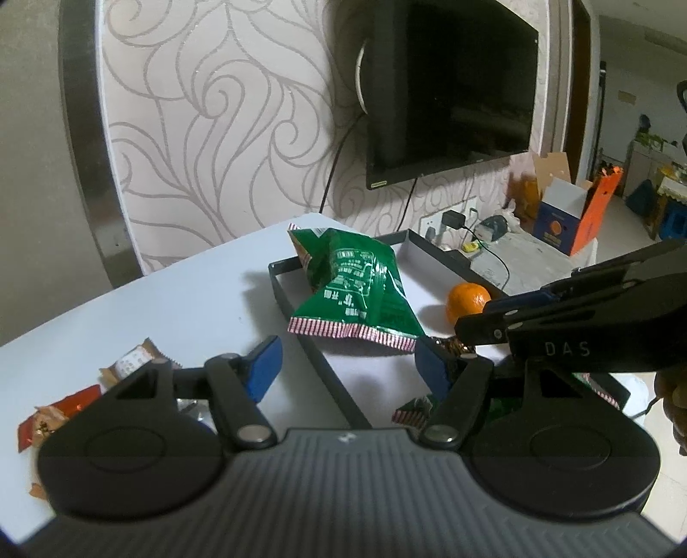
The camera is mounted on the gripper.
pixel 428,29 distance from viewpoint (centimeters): 52.7
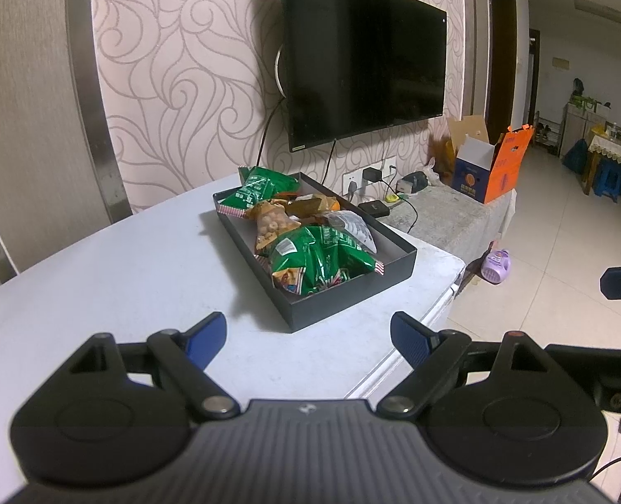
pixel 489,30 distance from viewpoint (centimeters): 134.6
